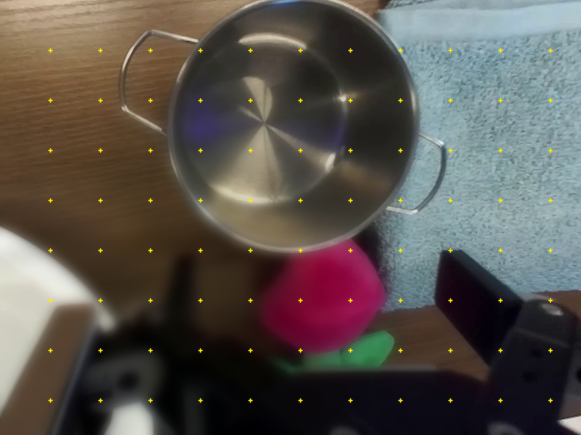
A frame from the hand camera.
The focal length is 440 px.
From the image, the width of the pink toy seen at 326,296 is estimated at 0.055 m.
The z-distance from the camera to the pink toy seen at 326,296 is 0.215 m.
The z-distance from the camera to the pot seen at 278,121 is 0.228 m.
